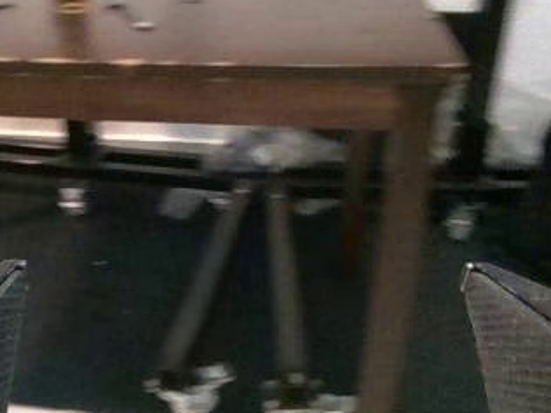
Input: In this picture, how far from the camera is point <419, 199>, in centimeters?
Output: Depth: 71.0 centimeters.
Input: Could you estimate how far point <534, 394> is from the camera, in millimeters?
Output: It's 97 millimeters away.
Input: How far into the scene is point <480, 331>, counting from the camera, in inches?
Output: 4.5 inches, roughly.
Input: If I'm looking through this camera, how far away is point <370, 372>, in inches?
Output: Point <370, 372> sits about 32.3 inches away.
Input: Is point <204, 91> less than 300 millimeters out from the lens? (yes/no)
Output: No
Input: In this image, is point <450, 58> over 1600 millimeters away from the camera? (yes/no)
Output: No
